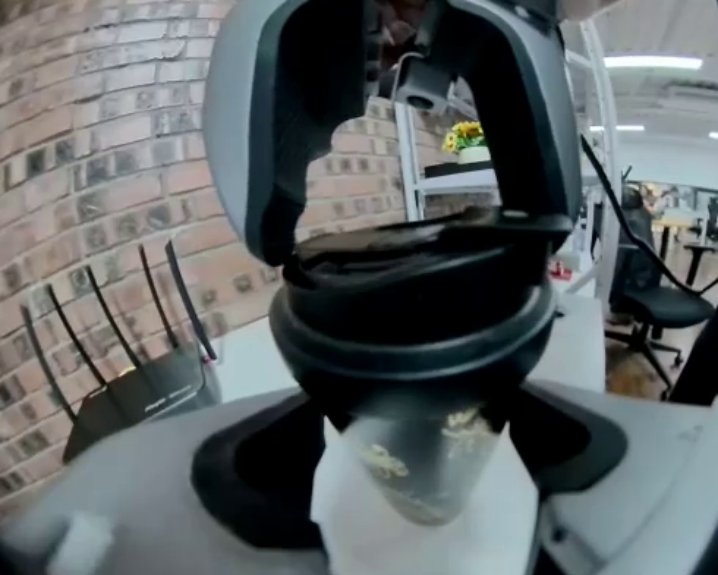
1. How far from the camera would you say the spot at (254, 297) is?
Approximately 50.1 cm
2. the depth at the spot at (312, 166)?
Approximately 51.7 cm
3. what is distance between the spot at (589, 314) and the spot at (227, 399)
Approximately 57.9 cm
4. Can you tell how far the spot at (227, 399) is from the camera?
Approximately 28.1 cm
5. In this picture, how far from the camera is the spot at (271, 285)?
Approximately 52.1 cm
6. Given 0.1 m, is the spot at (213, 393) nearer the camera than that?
No
